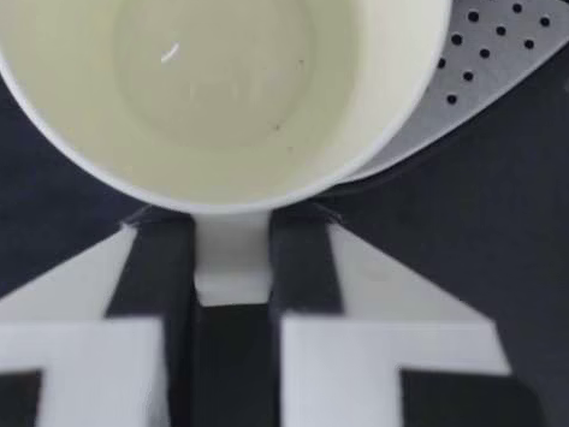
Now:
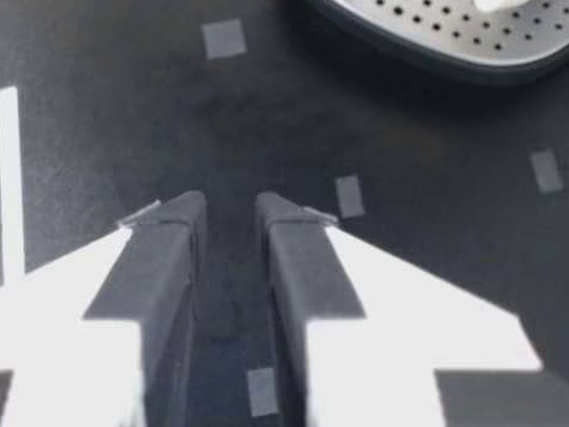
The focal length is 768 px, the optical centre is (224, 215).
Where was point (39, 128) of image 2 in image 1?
out of view
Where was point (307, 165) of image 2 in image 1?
[25, 263]
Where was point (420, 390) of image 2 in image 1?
on the gripper
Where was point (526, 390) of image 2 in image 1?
on the gripper
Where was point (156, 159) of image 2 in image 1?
out of view
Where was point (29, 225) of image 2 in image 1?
out of view
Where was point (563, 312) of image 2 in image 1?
out of view
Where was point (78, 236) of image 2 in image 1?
out of view
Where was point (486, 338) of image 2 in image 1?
on the gripper
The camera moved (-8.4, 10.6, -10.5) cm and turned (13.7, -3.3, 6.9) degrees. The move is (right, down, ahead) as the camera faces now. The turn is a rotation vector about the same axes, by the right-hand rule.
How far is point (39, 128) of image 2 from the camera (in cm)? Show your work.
Same point in image 1: out of view, so can't triangulate
Estimated depth ≈ 36.3 cm
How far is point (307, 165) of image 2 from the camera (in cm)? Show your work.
Same point in image 1: (25, 263)
Lens distortion: small
Corrected for the turn = (25, 263) rotated by (-13.7, 3.3, -6.9) degrees = (82, 474)
Parallax in y = 474 − 165 = 309 px
Pixels from centre = 474 − 215 = 259 px
Depth = (focal length × move down − pixels from centre × move ahead) ÷ parallax = (768 × 10.6 − 259 × (-10.5)) ÷ 309 = (8140.8 − (-2719.5)) ÷ 309 = 10860.3 ÷ 309 = 35.1 cm
